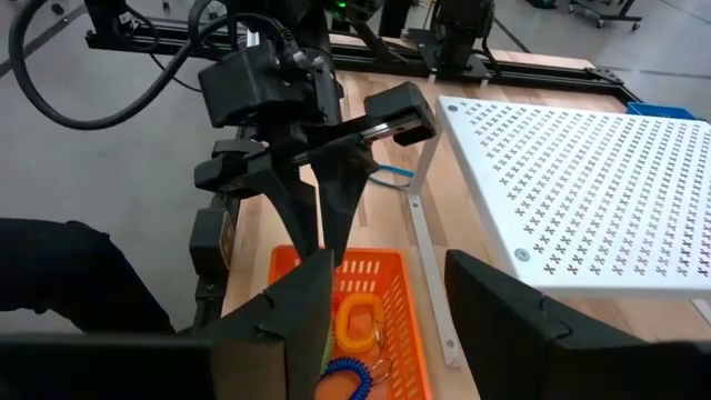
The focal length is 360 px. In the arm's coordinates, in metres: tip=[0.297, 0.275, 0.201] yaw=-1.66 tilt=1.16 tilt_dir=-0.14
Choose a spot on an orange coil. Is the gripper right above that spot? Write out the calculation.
Orange coil: pixel (351, 345)
Where the gripper would land: (358, 368)
Gap right in the image ≈ 0.009 m
Gap up in the image ≈ 0.065 m
Image right, in the arm's axes = (cos(yaw), sin(yaw)) = (cos(-1.66), sin(-1.66)) = (-0.089, -0.996)
Image up, in the arm's axes = (-sin(yaw), cos(yaw)) = (0.996, -0.089)
Move = gap right × image right + gap up × image up = 0.009 × (-0.089, -0.996) + 0.065 × (0.996, -0.089) = (0.064, -0.015) m
Goal = tip + move = (0.297, 0.275) + (0.064, -0.015) = (0.361, 0.260) m
Length of the move = √(0.064² + (-0.015)²) = 0.066 m
Lined up (within 0.02 m)? 0.066 ≥ 0.02, so no
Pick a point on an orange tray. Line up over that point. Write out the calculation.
Orange tray: pixel (371, 271)
Where the gripper would land: (358, 368)
Gap right in the image ≈ 0.024 m
Gap up in the image ≈ 0.123 m
Image right, in the arm's axes = (cos(yaw), sin(yaw)) = (cos(-1.66), sin(-1.66)) = (-0.089, -0.996)
Image up, in the arm's axes = (-sin(yaw), cos(yaw)) = (0.996, -0.089)
Move = gap right × image right + gap up × image up = 0.024 × (-0.089, -0.996) + 0.123 × (0.996, -0.089) = (0.120, -0.035) m
Goal = tip + move = (0.297, 0.275) + (0.120, -0.035) = (0.417, 0.240) m
Length of the move = √(0.120² + (-0.035)²) = 0.125 m
Lined up already (within 0.02 m)? 0.125 ≥ 0.02, so no
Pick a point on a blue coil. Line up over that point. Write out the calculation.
Blue coil: pixel (341, 365)
Where the gripper would land: (358, 368)
Gap right in the image ≈ 0.002 m
Gap up in the image ≈ 0.050 m
Image right, in the arm's axes = (cos(yaw), sin(yaw)) = (cos(-1.66), sin(-1.66)) = (-0.089, -0.996)
Image up, in the arm's axes = (-sin(yaw), cos(yaw)) = (0.996, -0.089)
Move = gap right × image right + gap up × image up = 0.002 × (-0.089, -0.996) + 0.050 × (0.996, -0.089) = (0.050, -0.006) m
Goal = tip + move = (0.297, 0.275) + (0.050, -0.006) = (0.347, 0.269) m
Length of the move = √(0.050² + (-0.006)²) = 0.050 m
Lined up already (within 0.02 m)? 0.050 ≥ 0.02, so no
